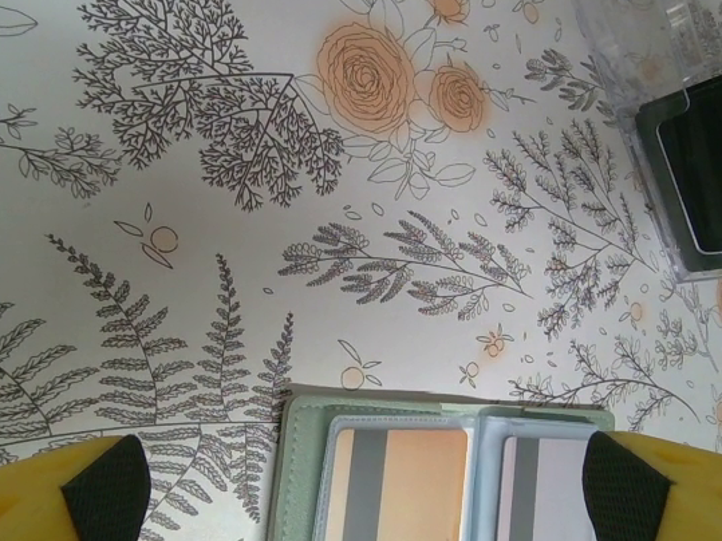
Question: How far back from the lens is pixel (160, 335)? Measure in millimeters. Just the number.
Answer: 143

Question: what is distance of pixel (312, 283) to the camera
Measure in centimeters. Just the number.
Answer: 16.7

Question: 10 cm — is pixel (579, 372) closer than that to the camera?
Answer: no

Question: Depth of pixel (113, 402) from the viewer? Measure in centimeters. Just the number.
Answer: 13.6

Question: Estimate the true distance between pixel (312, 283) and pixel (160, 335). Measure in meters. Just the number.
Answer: 0.049

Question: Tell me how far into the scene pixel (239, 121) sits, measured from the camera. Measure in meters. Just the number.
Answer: 0.159

